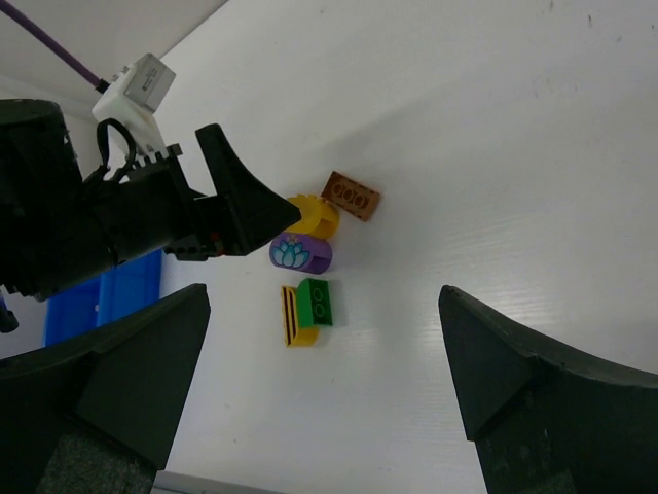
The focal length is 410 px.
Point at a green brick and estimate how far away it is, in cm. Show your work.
Location: (314, 304)
Edges: (312, 279), (315, 326)
Span in pixels = sqrt((315 - 312)^2 + (326 - 279)^2) = 47 px
True span ≈ 4.7 cm
Distance = focal length * true span / span in pixels = 410 * 4.7 / 47 = 41.0 cm
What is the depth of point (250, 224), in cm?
32.1
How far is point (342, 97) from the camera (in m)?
0.458
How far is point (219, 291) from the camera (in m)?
0.529
